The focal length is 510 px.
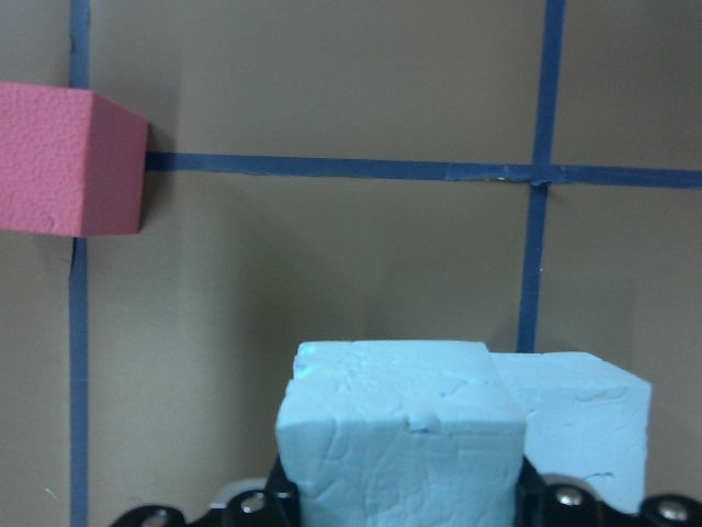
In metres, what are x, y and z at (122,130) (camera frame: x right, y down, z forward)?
(-0.108, -0.063, 0.238)

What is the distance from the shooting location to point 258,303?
275mm

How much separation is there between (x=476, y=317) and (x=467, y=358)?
5.41 inches

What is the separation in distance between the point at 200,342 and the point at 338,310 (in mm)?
77

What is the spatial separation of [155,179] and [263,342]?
4.09 inches

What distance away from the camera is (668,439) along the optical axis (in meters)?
0.287

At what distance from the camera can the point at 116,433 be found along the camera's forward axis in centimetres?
27.9

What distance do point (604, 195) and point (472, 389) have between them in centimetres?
19.2

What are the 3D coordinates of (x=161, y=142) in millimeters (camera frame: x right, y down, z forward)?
(-101, -65, 267)

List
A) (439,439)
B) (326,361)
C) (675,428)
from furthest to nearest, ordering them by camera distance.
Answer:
(675,428) > (326,361) > (439,439)

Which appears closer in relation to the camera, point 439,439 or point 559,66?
point 439,439

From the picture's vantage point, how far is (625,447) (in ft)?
0.738

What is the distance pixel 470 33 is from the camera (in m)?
0.267

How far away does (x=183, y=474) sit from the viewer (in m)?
0.282

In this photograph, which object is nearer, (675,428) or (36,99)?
(36,99)

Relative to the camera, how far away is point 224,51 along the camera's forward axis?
0.867 ft

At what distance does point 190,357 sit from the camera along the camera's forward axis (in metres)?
0.277

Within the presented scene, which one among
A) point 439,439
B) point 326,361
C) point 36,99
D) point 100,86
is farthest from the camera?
point 100,86

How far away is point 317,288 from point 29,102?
6.05 inches

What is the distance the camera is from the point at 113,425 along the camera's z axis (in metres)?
0.279

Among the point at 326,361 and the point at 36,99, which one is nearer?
the point at 326,361

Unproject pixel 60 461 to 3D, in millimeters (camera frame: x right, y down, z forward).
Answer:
(-162, 108, 279)

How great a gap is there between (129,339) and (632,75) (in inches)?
12.00
